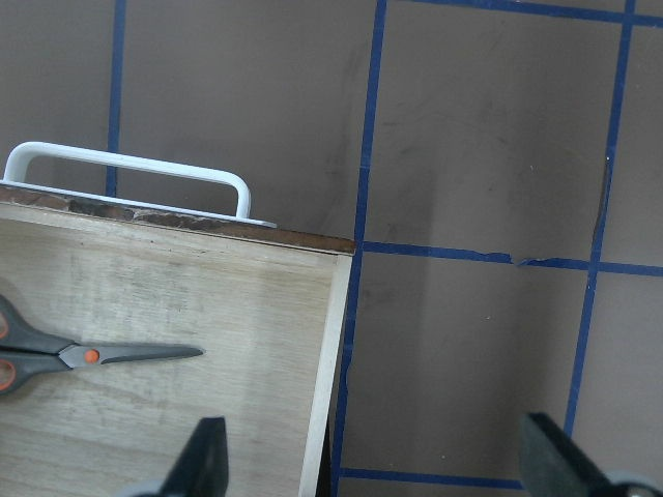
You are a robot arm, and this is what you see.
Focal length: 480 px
Check: point (x=295, y=396) nearer than 45 centimetres to camera? Yes.
Check: point (x=142, y=447) nearer than 80 centimetres to camera? Yes.
Check: point (x=252, y=269) nearer than 28 centimetres to camera? No.
Check: point (x=11, y=445) nearer than 20 centimetres to camera? No.
Check: point (x=471, y=266) nearer than 20 centimetres to camera? No.
Check: point (x=588, y=256) nearer than 20 centimetres to camera? No.
